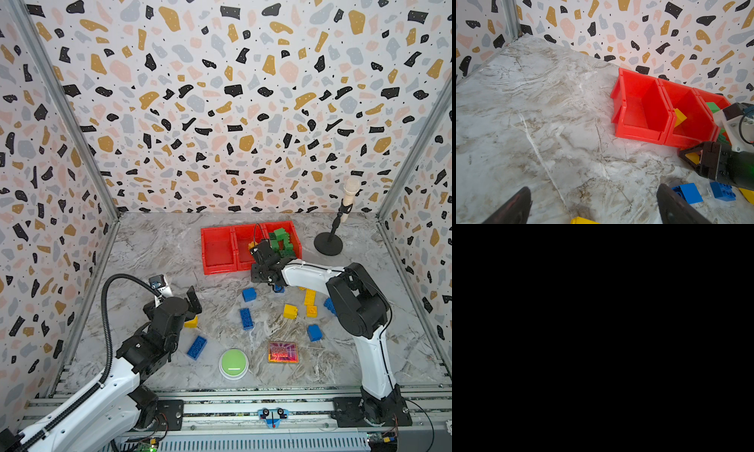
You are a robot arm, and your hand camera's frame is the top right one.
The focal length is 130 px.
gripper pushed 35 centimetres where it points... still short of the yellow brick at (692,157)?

nope

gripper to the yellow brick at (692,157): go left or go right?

right

